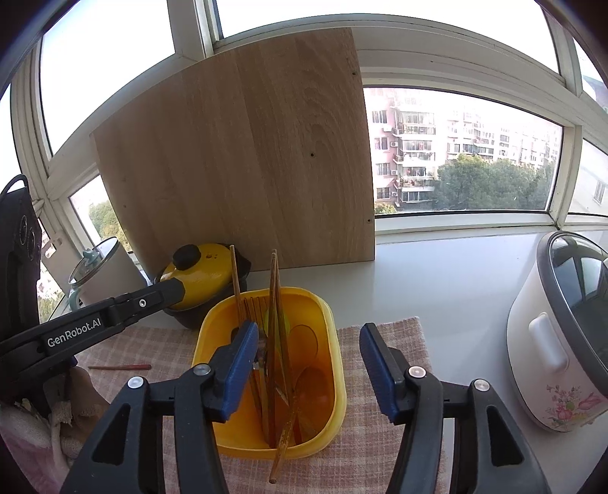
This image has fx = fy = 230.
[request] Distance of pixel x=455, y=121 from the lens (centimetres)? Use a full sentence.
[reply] The depth at pixel x=455, y=121 is 33.4 cm.
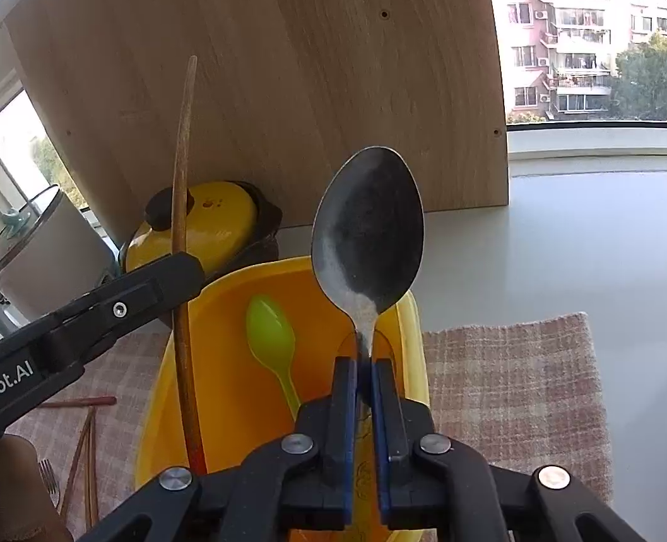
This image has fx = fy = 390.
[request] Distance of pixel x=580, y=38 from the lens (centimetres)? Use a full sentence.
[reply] The depth at pixel x=580, y=38 is 30.6 cm.
